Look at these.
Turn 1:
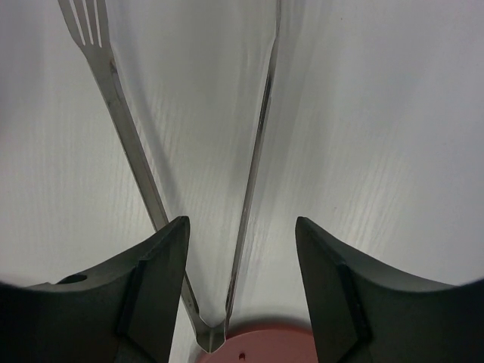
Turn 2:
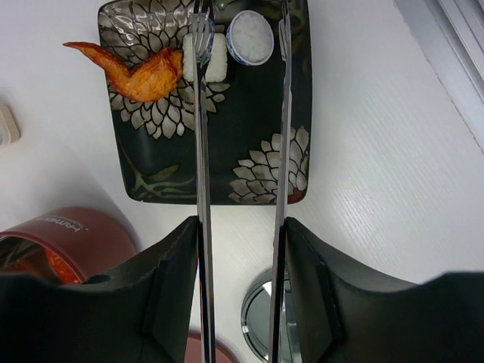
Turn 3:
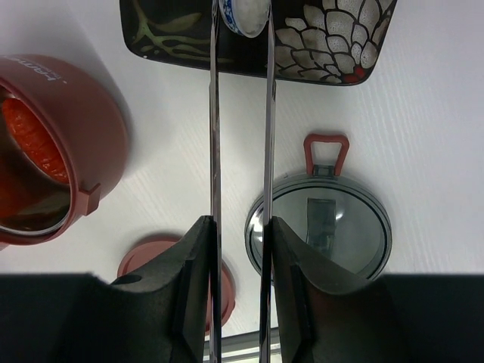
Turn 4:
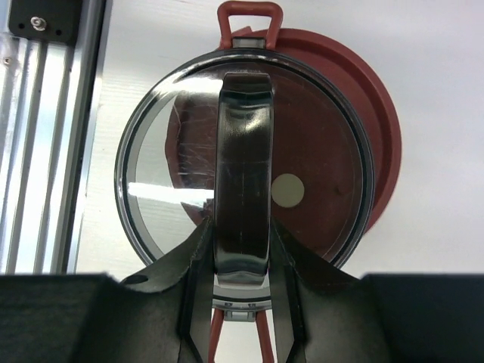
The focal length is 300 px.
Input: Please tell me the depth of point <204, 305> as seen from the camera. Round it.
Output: around 0.09 m
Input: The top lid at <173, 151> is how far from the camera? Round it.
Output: around 0.16 m
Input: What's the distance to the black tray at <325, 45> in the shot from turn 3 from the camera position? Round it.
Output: around 0.22 m
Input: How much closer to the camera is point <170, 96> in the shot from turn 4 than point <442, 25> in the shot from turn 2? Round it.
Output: 0.08 m
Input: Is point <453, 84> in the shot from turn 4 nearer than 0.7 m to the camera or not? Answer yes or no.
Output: yes
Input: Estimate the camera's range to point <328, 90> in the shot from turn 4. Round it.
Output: around 0.16 m
